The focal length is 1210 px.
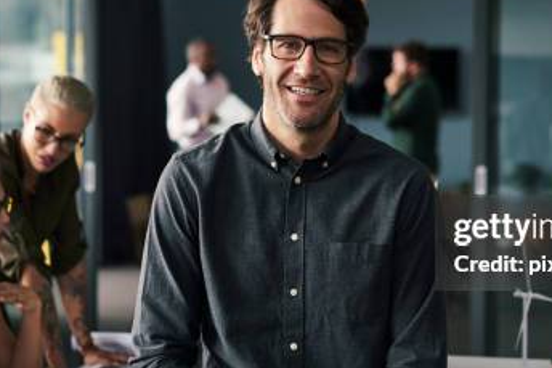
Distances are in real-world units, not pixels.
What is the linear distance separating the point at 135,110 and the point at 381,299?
765cm

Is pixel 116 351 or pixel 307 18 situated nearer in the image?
pixel 307 18

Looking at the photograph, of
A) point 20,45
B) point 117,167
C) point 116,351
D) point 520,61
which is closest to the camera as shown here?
point 116,351

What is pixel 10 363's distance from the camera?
288cm

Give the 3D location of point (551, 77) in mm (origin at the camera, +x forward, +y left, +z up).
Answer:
(5244, -1206, 463)

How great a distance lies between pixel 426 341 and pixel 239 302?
331 millimetres

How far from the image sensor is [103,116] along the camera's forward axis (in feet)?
18.8

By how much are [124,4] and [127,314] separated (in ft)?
10.3

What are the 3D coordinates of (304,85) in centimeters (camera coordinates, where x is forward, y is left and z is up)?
(204, -5, 16)

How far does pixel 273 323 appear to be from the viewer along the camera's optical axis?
213cm

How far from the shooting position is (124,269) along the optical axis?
898cm

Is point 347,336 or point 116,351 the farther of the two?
point 116,351

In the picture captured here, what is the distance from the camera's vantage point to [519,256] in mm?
3906

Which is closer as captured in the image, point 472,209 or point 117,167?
point 472,209

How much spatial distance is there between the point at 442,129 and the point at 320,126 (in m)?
8.18

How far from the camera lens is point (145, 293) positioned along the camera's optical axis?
85.3 inches

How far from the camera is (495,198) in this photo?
521 centimetres

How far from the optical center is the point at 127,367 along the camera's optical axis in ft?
10.1

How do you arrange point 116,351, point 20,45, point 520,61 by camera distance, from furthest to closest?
point 20,45
point 520,61
point 116,351

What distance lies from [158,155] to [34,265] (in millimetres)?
6681

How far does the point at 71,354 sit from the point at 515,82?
2.43m

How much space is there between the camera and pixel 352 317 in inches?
82.8

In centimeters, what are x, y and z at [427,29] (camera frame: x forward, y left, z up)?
(1023, -129, 131)
